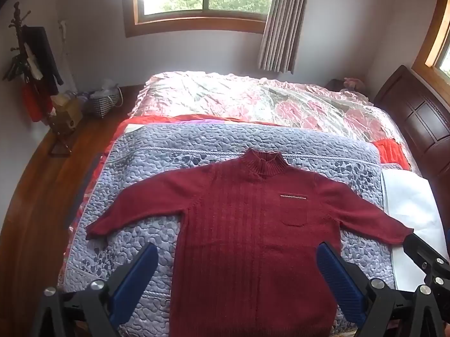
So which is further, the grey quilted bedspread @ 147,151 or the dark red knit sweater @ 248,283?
the grey quilted bedspread
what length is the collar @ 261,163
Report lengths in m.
0.165 m
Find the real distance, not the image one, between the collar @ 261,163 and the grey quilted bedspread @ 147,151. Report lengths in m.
0.418 m
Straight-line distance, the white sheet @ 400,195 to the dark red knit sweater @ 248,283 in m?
0.734 m
